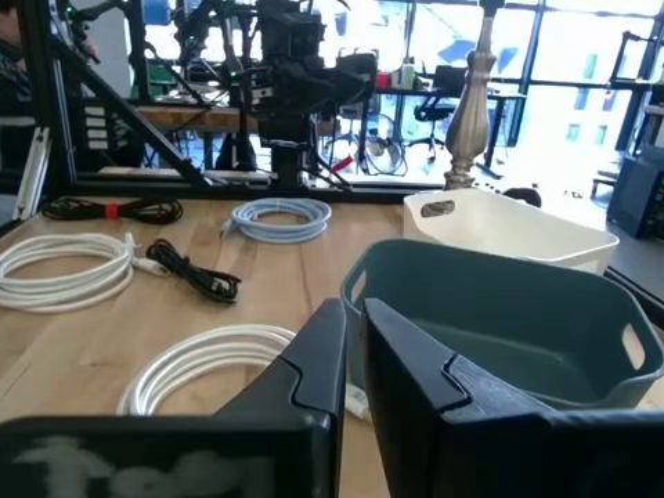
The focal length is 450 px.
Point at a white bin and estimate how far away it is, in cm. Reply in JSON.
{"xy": [466, 219], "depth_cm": 54.4}
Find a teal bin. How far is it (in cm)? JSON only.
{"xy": [534, 318], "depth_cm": 38.6}
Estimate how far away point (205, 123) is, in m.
1.744
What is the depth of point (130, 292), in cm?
45.2
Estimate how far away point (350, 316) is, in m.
0.307
